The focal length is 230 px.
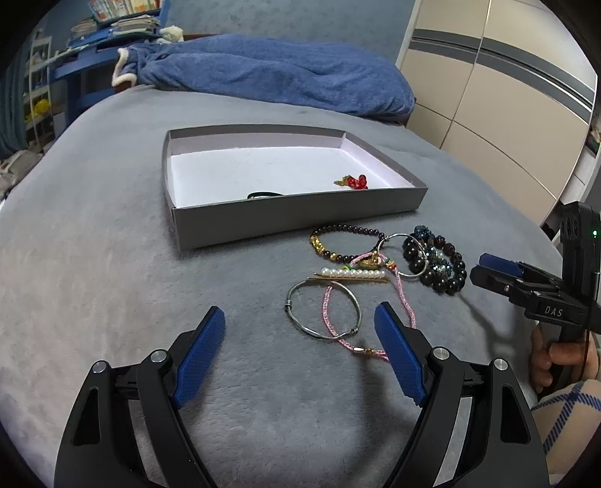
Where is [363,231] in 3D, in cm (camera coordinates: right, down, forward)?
(6.0, -1.6, 21.5)

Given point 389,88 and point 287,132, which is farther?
point 389,88

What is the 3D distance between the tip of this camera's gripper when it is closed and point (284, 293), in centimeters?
2.0

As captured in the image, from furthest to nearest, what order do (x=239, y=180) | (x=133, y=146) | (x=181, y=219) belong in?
1. (x=133, y=146)
2. (x=239, y=180)
3. (x=181, y=219)

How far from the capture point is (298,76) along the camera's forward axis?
794 millimetres

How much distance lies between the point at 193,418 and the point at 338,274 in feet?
0.421

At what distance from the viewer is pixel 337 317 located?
0.143 meters

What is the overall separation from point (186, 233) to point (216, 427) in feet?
0.383

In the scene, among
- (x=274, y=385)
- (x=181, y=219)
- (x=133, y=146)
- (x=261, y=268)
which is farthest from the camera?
(x=133, y=146)

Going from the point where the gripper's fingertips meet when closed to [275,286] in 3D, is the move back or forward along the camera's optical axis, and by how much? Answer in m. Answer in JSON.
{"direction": "forward", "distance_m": 0.019}

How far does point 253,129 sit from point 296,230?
192mm

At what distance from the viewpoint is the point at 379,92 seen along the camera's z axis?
830mm

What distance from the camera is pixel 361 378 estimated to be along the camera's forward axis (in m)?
0.113

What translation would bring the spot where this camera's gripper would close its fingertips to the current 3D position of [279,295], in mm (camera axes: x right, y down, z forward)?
(-13, -5, 14)

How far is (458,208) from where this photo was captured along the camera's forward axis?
0.354 m

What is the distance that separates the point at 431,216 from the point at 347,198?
18.0 cm

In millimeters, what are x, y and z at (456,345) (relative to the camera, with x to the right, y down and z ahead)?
(122, 76, 138)

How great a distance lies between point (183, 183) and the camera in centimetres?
21.2

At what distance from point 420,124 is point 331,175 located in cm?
171.2

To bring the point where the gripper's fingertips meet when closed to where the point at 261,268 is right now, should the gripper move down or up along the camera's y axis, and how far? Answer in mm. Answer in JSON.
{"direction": "up", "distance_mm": 21}

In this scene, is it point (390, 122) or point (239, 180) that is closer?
point (239, 180)

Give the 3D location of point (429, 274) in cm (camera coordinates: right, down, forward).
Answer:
(11.4, 2.3, 18.0)

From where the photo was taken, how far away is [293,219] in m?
0.180

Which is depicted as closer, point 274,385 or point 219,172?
point 274,385

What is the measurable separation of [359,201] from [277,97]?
0.851 m

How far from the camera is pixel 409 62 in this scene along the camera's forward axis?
1.362 metres

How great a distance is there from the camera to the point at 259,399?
0.095 m
